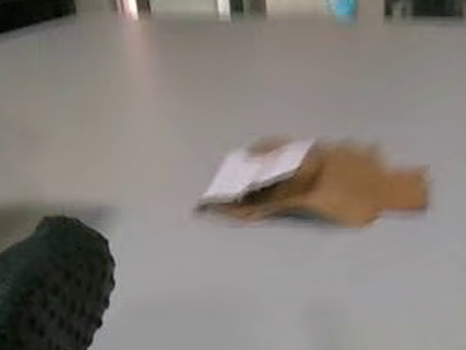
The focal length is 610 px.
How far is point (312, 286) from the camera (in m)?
0.273
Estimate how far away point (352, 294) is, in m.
0.265
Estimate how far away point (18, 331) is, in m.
0.069
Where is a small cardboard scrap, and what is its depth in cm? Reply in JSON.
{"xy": [342, 183], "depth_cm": 35.2}
